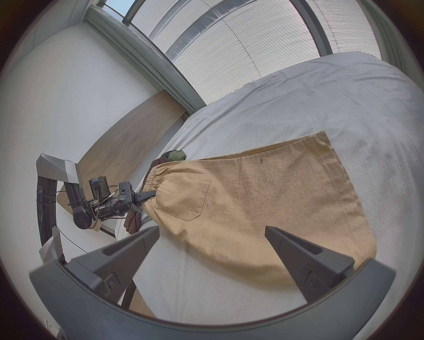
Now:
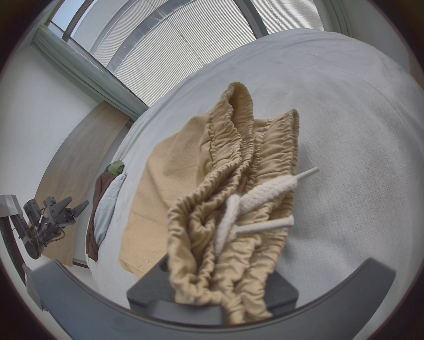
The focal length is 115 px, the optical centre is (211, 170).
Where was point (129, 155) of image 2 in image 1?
[191, 147]
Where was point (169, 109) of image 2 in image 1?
[242, 114]
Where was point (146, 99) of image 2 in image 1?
[203, 97]
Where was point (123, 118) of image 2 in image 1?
[179, 110]
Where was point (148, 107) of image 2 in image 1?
[205, 105]
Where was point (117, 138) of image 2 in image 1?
[172, 127]
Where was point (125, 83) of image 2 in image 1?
[187, 77]
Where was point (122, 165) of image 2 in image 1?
[185, 156]
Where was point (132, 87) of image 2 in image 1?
[193, 82]
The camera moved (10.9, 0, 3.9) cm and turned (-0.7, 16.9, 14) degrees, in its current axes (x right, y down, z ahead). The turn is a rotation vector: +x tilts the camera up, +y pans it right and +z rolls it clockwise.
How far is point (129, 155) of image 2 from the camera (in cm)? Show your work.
Match in image 1: (191, 147)
Lens distortion: too large to triangulate
Estimated depth: about 48.3 cm
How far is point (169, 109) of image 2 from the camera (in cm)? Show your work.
Match in image 1: (242, 114)
Lens distortion: too large to triangulate
Estimated depth: about 42.6 cm
